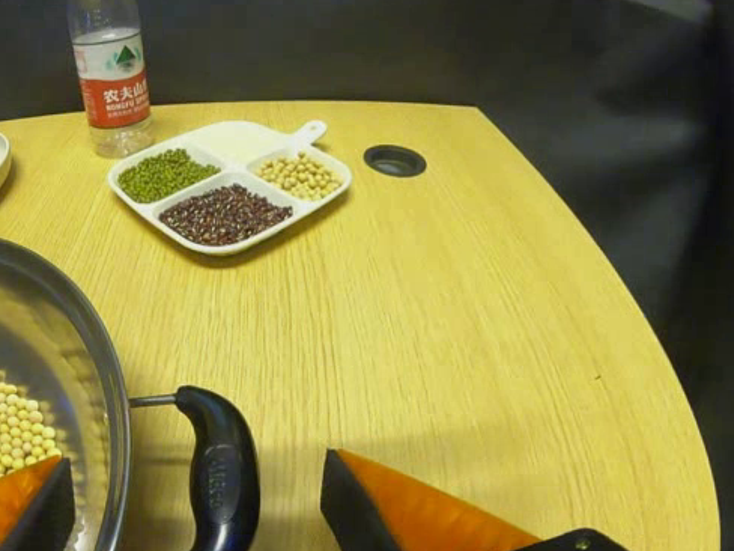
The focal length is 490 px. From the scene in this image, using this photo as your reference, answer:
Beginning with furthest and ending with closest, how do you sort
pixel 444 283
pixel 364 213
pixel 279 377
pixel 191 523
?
pixel 364 213, pixel 444 283, pixel 279 377, pixel 191 523

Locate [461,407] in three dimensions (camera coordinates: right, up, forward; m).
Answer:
(0.052, -0.074, 0.238)

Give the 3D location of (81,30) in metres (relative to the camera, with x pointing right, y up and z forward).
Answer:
(-0.209, 0.230, 0.291)

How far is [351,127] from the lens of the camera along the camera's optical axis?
46.2 cm

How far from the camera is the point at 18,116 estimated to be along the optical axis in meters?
0.426

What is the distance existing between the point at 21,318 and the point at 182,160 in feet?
0.734

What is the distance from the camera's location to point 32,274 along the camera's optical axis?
16.7cm

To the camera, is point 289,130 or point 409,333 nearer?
point 409,333

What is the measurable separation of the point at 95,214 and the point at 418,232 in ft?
0.783

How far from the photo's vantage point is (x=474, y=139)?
0.477m

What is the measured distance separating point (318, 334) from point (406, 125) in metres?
0.312

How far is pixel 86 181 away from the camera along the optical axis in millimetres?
346

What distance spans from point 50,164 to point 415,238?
1.083ft

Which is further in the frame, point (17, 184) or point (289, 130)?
point (289, 130)

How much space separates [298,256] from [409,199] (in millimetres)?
116

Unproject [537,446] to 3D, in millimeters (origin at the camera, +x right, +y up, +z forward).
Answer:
(96, -96, 227)

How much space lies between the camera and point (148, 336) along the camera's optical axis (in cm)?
23.8

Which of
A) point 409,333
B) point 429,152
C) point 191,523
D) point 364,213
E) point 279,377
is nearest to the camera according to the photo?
point 191,523

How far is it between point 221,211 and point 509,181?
25.9 cm

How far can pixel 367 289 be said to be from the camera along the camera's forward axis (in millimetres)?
292

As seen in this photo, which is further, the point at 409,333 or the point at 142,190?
the point at 142,190

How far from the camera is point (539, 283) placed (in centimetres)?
32.3

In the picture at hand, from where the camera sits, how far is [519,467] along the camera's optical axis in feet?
0.710
